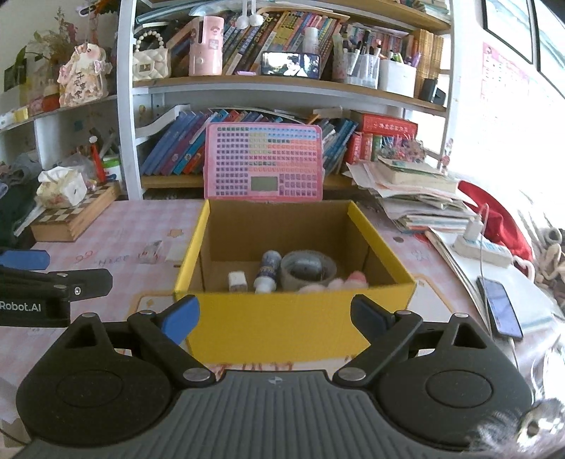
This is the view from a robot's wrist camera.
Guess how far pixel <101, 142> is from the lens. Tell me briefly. Pixel <101, 142> lies at roughly 26.4 inches from the camera.
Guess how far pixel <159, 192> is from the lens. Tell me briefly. Pixel <159, 192> lies at roughly 28.1 inches from the camera.
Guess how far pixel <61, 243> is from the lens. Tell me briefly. Pixel <61, 243> lies at roughly 17.9 inches from the camera.
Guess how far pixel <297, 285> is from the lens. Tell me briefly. Pixel <297, 285> lies at roughly 13.8 inches from the camera.
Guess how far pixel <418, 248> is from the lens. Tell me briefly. Pixel <418, 248> lies at roughly 20.6 inches from the camera.
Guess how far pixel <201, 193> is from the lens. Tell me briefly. Pixel <201, 193> lies at roughly 28.2 inches from the camera.
